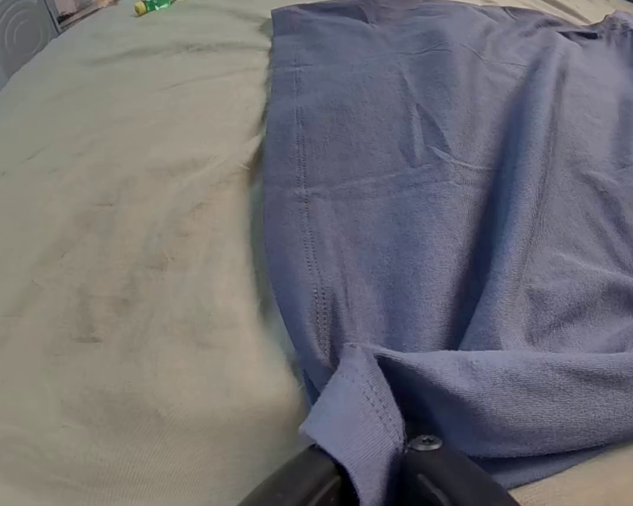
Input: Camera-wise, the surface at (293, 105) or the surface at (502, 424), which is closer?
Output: The nearer one is the surface at (502, 424).
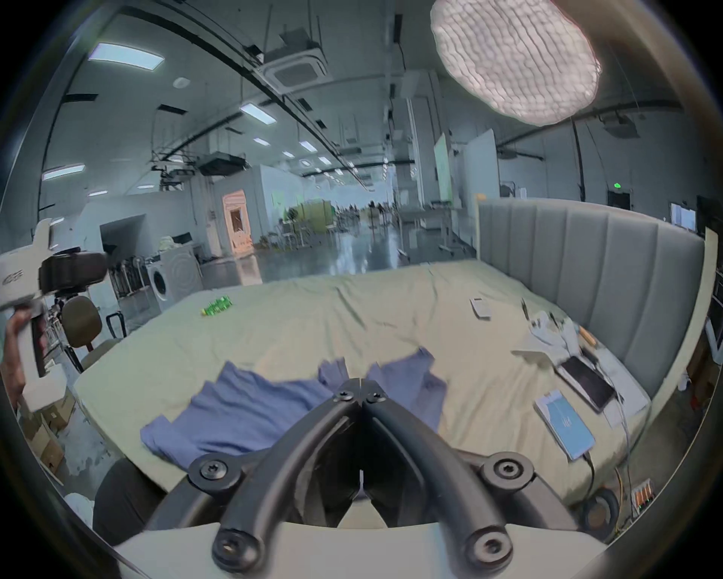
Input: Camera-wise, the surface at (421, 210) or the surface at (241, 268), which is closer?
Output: The nearer one is the surface at (421, 210).
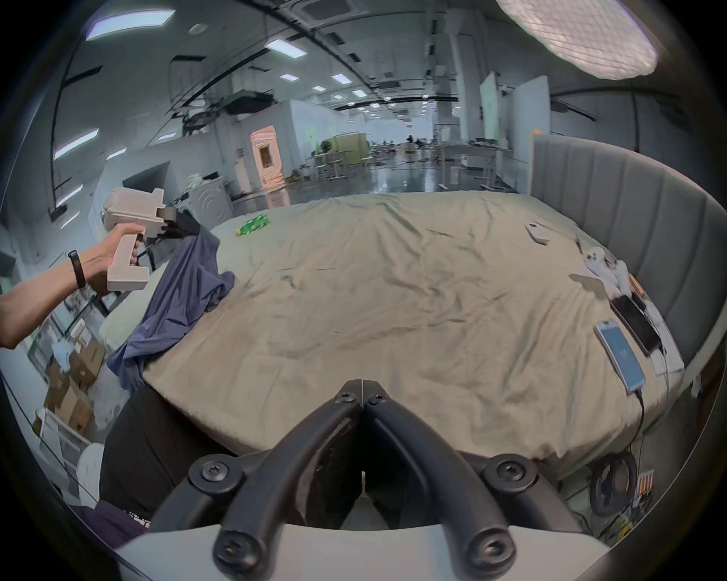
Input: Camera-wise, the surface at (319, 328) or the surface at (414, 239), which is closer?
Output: The nearer one is the surface at (319, 328).
